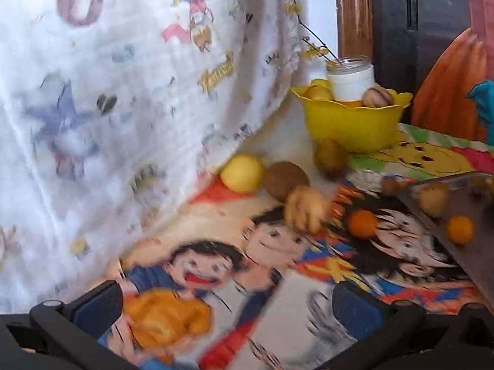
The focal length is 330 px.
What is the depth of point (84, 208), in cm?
21.9
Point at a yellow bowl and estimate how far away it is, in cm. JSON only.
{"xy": [363, 131], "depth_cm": 47.8}
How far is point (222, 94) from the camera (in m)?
0.336
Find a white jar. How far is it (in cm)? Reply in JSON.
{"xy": [351, 76], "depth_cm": 46.5}
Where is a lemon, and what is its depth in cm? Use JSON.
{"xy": [243, 175], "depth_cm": 41.7}
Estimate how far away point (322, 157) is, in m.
0.450
